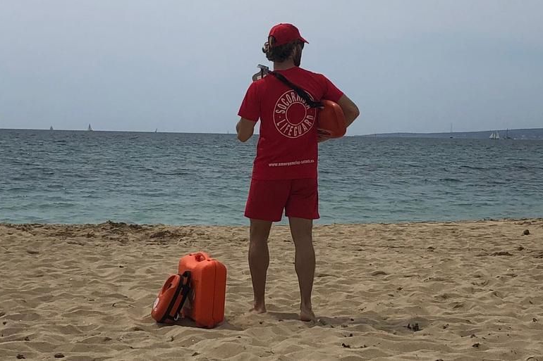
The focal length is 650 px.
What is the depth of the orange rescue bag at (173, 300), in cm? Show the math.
Edges: (182, 272), (162, 323)
Real size ≈ 36.7 cm
Apparent size = √((182 − 162)² + (323 − 272)²) = 55 px
Distance = focal length × real size ÷ apparent size = 650 × 36.7 ÷ 55 = 433.7 cm
